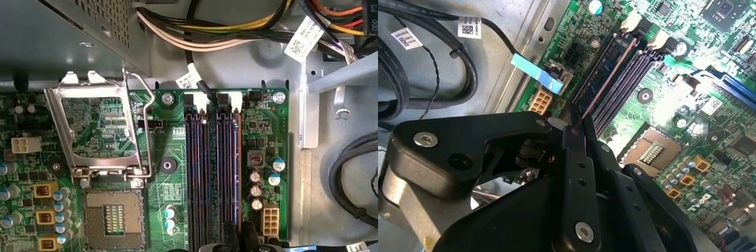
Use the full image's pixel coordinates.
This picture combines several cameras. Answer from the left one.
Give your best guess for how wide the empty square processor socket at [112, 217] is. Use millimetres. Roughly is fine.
40 millimetres
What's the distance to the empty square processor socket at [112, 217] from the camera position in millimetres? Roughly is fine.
184 millimetres
